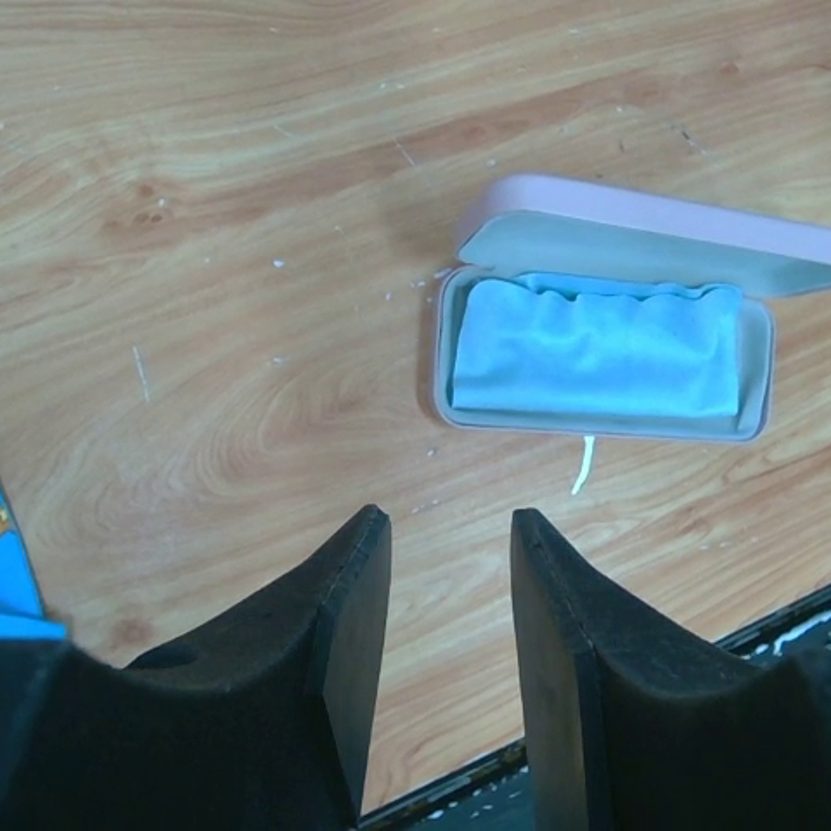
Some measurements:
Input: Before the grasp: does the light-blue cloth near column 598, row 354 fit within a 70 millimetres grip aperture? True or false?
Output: true
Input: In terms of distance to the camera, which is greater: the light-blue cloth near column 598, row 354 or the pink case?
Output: light-blue cloth
